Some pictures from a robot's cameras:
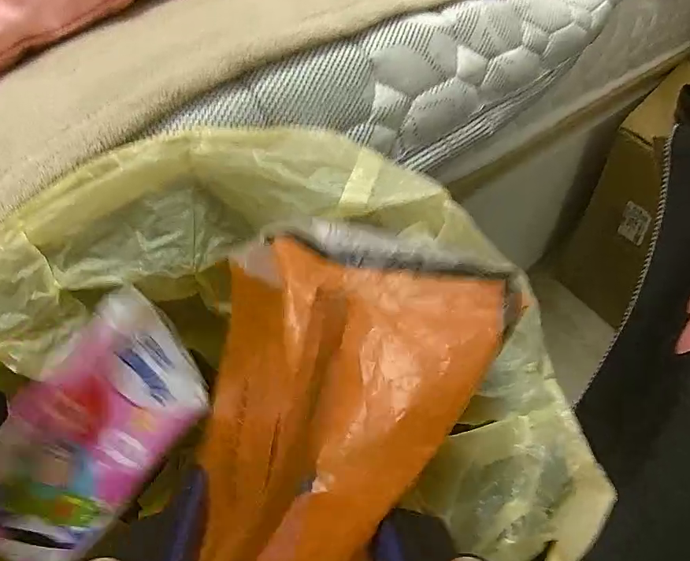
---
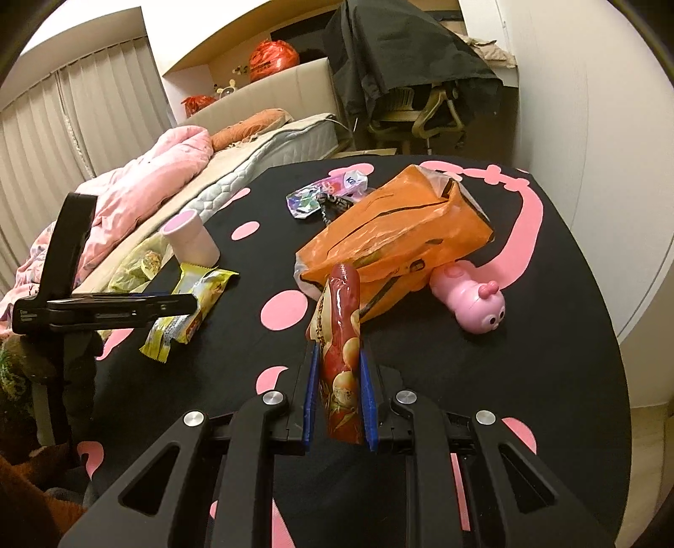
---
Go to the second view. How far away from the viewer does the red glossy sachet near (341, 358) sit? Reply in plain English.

It's 0.107 m away.

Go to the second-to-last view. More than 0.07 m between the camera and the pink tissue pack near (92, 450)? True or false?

true

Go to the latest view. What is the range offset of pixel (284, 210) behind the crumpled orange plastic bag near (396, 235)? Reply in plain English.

I'd say 0.186 m.

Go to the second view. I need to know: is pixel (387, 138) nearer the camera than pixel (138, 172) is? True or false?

false

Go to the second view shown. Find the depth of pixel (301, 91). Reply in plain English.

Depth: 1.120 m.

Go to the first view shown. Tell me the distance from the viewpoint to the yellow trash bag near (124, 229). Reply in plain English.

It's roughly 0.175 m from the lens.

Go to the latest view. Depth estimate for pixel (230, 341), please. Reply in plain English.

Close to 0.203 m.

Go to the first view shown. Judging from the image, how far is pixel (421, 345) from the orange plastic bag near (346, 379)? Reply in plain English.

Straight line: 0.017 m.

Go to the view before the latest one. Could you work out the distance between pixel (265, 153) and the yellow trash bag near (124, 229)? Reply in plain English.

About 0.062 m, straight-line.

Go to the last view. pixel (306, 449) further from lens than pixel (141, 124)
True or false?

false

